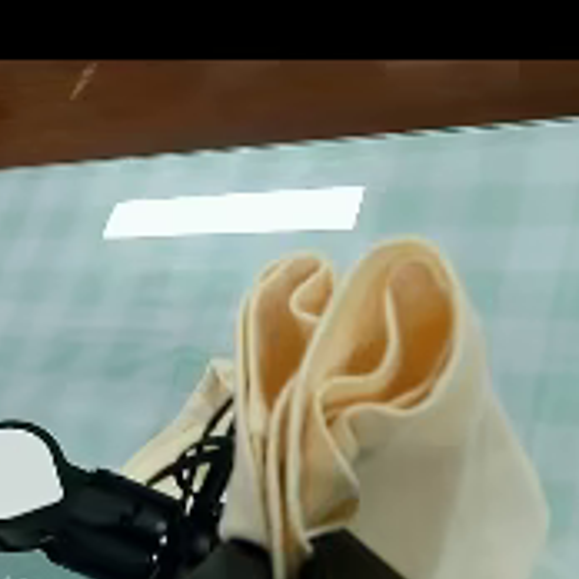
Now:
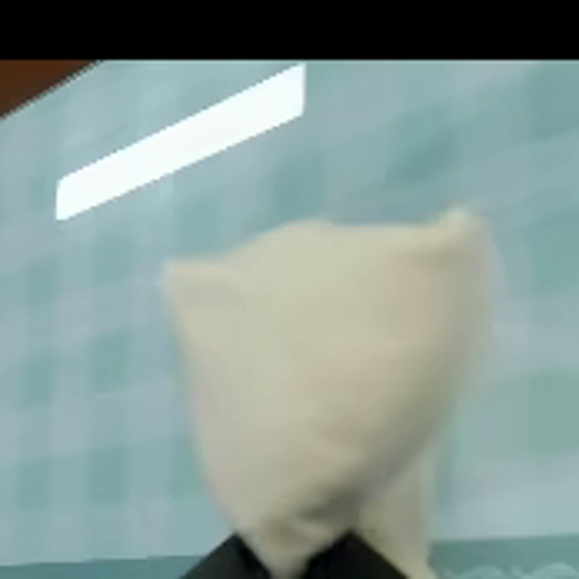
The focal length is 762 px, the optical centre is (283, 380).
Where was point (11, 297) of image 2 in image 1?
[189, 281]
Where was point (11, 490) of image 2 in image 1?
[137, 439]
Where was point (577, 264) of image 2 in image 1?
out of view
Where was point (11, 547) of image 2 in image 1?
hidden
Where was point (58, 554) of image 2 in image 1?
hidden
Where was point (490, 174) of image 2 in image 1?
out of view
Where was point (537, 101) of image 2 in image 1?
out of view
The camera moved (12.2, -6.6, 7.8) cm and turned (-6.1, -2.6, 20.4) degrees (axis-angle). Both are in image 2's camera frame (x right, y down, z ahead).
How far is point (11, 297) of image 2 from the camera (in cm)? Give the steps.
Same point in image 1: (189, 281)
Lens distortion: small
With the camera's turn undone = (189, 281) rotated by (6.1, 2.6, -20.4) degrees = (179, 233)
Parallax in x = 179 - 11 = 168 px
Pixels from centre = 179 - 283 = -104 px
Depth = (focal length · move right - pixels from centre · move ahead) / parallax = (762 · 12.2 - (-104) · 7.8) / 168 = (9296.4 - (-811.2)) / 168 = 10107.6 / 168 = 60.2 cm
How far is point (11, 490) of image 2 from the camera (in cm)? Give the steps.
Same point in image 1: (137, 439)
Lens distortion: small
With the camera's turn undone = (137, 439) rotated by (6.1, 2.6, -20.4) degrees = (188, 400)
Parallax in x = 188 - 11 = 177 px
Pixels from centre = 188 - 283 = -95 px
Depth = (focal length · move right - pixels from centre · move ahead) / parallax = (762 · 12.2 - (-95) · 7.8) / 177 = (9296.4 - (-741)) / 177 = 10037.4 / 177 = 56.7 cm
